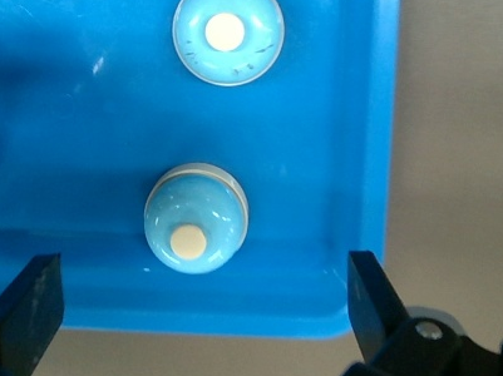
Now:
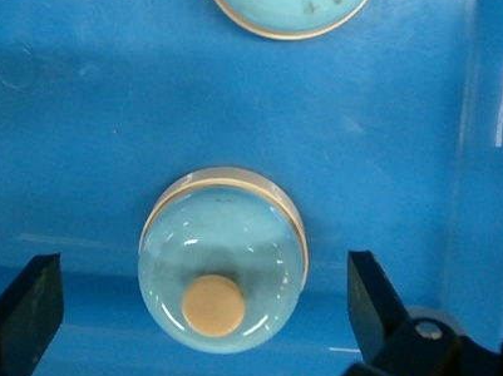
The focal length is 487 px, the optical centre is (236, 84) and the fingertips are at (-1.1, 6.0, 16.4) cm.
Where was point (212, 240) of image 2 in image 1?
[187, 205]
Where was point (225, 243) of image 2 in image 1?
[194, 207]
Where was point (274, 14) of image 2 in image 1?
[217, 75]
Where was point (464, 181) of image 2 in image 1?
[340, 163]
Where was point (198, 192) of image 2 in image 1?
[179, 178]
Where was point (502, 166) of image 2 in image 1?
[356, 152]
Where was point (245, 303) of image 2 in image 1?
[206, 240]
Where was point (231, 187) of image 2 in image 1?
[198, 174]
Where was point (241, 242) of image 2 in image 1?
[204, 206]
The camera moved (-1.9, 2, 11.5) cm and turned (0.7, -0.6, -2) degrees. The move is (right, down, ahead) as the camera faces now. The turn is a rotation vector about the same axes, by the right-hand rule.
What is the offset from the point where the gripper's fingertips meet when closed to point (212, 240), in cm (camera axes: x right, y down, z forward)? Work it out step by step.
In image 1: (187, 205)
Lens distortion: small
Without the rotation = (187, 205) rotated by (-0.7, 0.6, 2) degrees = (188, 210)
Disparity in y = 210 - 240 = -30 px
Pixels from centre = 210 - 84 = 126 px
Depth = (focal length * move down - pixels from centre * move ahead) / disparity = (487 * 2 - 126 * 11.5) / (-30) = (974 - 1449) / (-30) = -475 / (-30) = 15.8 cm
Right of the camera = (x - centre x) * depth / focal length = (212 - 236) * 15.8 / 487 = -0.8 cm
Down from the camera = (y - centre y) * depth / focal length = (240 - 84) * 15.8 / 487 = 5.1 cm
Offset = (right, down, depth) - fingertips = (-0.8, 5.1, 15.8) - (-1.1, 6.0, 16.4) = (0.3, -0.9, -0.6) cm
Between the fingers? yes
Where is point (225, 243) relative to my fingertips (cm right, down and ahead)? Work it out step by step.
In image 1: (194, 207)
Lens distortion: small
Without the rotation = (194, 207) rotated by (-0.7, 0.6, 2) degrees = (195, 212)
Disparity in y = 212 - 243 = -31 px
Pixels from centre = 212 - 84 = 128 px
Depth = (focal length * move down - pixels from centre * move ahead) / disparity = (487 * 2 - 128 * 11.5) / (-31) = (974 - 1472) / (-31) = -498 / (-31) = 16.1 cm
Right of the camera = (x - centre x) * depth / focal length = (225 - 236) * 16.1 / 487 = -0.4 cm
Down from the camera = (y - centre y) * depth / focal length = (243 - 84) * 16.1 / 487 = 5.3 cm
Offset = (right, down, depth) - fingertips = (-0.4, 5.3, 16.1) - (-1.1, 6.0, 16.4) = (0.7, -0.7, -0.3) cm
Between the fingers? yes
